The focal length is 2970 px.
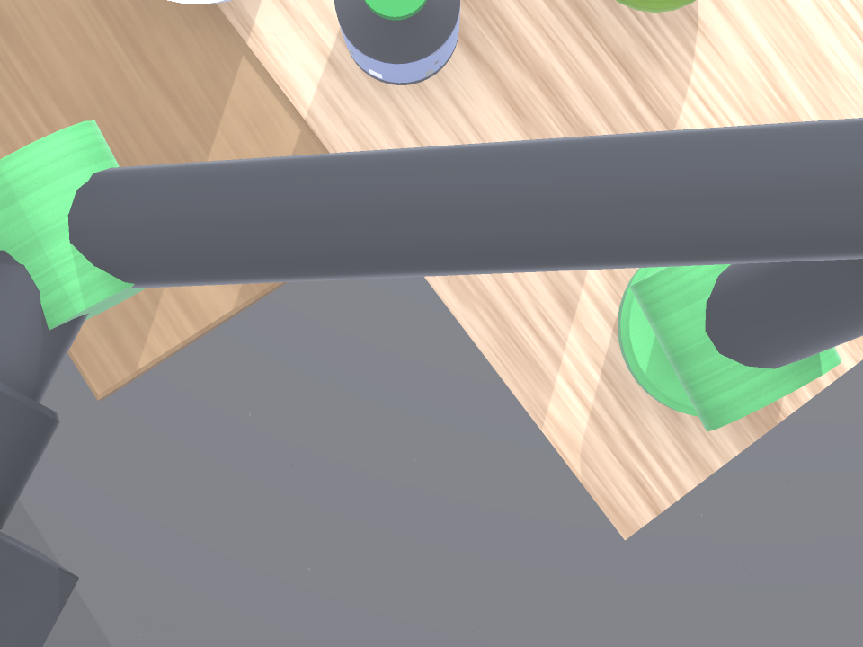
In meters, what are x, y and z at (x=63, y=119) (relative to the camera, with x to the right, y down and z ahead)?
(-0.179, -0.099, 1.445)

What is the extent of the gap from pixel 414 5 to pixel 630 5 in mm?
177

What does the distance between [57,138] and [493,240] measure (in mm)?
213

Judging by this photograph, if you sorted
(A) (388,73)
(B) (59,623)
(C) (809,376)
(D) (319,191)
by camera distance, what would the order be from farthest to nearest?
(B) (59,623) → (A) (388,73) → (C) (809,376) → (D) (319,191)

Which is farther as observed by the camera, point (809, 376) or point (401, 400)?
point (401, 400)

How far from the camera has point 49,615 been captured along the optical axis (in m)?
1.260

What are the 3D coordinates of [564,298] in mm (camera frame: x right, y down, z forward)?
(64, -12, 1440)

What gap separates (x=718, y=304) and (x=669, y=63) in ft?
0.725

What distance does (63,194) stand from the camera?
1.239m

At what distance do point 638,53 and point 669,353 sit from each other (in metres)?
0.208

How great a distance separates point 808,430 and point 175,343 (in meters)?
0.967

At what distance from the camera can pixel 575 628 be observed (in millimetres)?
2312

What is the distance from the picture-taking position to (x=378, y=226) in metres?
1.160

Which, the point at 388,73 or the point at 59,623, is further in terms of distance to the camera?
the point at 59,623

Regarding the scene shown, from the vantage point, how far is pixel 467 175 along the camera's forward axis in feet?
3.747

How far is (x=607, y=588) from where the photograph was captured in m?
2.313

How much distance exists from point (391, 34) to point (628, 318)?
199 millimetres

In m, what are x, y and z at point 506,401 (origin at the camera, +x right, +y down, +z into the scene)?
(0.058, 0.061, 2.315)

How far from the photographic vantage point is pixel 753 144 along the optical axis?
3.557ft

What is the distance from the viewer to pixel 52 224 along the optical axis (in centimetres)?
123.8

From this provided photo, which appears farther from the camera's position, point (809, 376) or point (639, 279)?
point (639, 279)

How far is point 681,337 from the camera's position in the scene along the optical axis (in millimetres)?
1276

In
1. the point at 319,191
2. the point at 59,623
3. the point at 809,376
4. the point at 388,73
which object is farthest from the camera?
the point at 59,623
